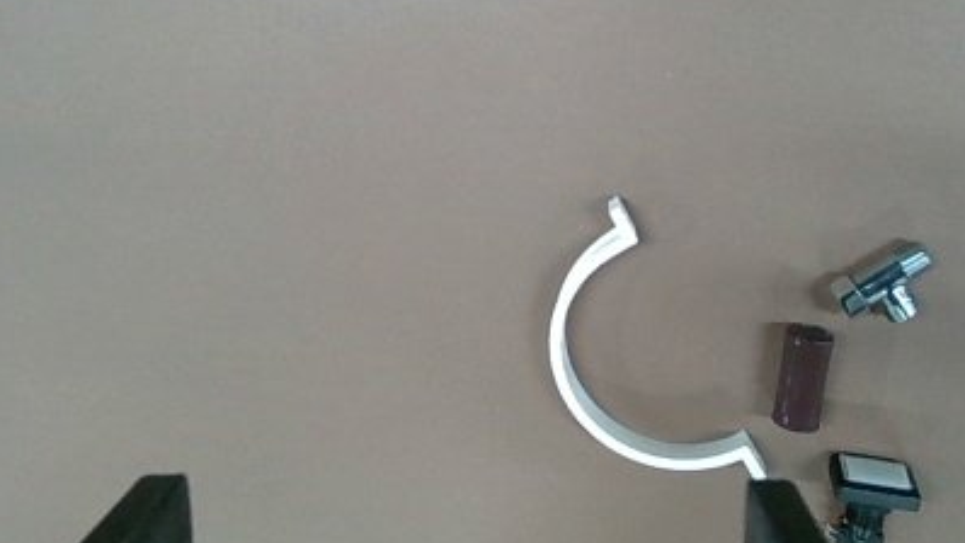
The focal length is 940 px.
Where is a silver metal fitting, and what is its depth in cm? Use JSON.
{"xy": [876, 282], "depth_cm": 56.5}
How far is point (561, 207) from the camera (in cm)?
60.2
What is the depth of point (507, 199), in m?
0.606
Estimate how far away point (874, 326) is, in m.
0.586
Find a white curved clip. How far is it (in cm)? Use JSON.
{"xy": [667, 456], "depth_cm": 60.2}
